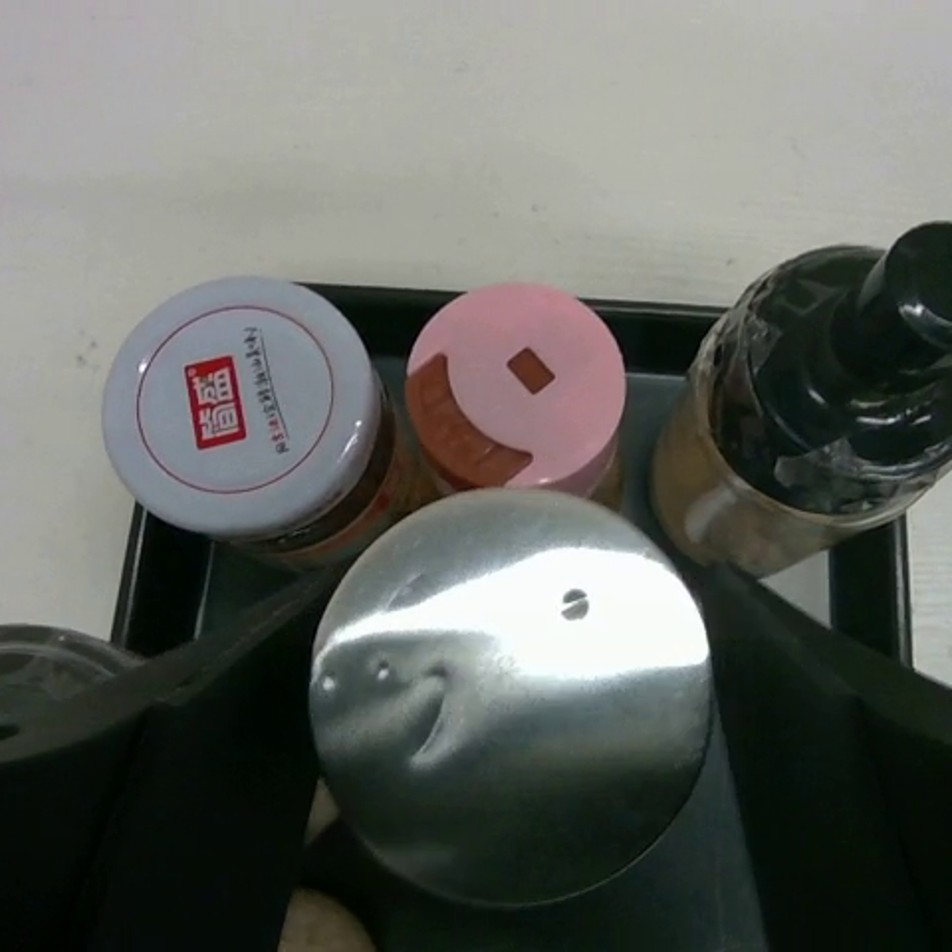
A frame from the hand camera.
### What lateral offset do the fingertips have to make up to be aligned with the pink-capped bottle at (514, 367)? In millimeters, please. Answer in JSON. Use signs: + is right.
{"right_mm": -2}

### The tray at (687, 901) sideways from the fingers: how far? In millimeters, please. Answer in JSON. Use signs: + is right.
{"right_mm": 47}

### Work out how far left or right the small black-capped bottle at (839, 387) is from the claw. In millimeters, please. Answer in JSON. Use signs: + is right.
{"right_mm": 63}

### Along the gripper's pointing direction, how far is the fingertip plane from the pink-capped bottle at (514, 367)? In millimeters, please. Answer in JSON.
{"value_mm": 43}

